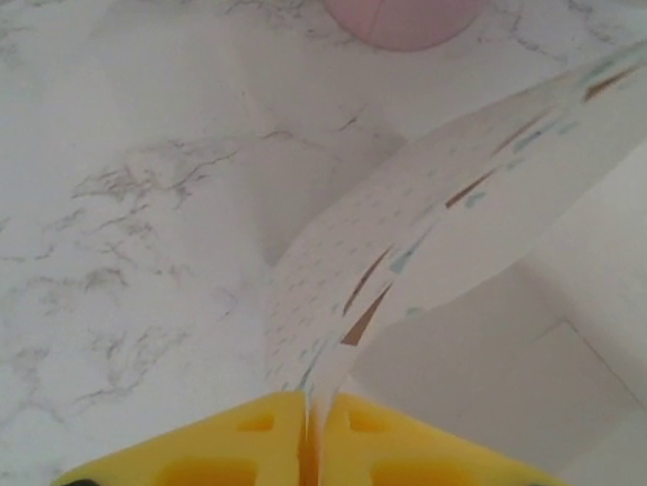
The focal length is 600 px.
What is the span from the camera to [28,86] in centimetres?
34.0

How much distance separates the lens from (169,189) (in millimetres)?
347

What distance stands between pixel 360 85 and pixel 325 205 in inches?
2.82

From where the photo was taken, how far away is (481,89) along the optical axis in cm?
34.5

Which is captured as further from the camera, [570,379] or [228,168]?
[228,168]

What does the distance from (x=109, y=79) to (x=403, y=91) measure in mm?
169

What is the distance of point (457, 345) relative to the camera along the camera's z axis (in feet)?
0.758

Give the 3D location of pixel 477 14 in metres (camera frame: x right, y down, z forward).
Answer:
(0.081, -0.121, 0.318)

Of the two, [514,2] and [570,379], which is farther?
[514,2]

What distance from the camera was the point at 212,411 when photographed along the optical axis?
14.17 inches

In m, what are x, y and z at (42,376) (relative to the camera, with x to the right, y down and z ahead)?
(-0.170, 0.080, 0.356)

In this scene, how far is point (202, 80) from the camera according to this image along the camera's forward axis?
13.45 inches

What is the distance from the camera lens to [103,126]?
343 millimetres

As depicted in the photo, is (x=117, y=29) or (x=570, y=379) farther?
(x=117, y=29)

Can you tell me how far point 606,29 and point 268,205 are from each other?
218 mm

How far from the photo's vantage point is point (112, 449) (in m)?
0.361

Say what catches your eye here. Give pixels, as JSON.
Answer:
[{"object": "white paper bag", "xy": [494, 177]}]

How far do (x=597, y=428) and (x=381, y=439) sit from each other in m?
0.187
